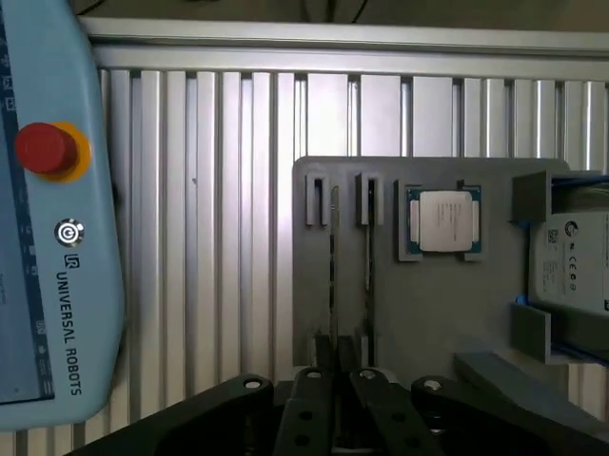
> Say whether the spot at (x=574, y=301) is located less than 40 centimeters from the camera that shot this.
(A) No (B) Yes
(B)
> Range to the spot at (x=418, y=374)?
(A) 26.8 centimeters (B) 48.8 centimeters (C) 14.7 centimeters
(A)
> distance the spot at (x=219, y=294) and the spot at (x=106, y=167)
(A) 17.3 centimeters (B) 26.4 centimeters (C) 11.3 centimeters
(C)
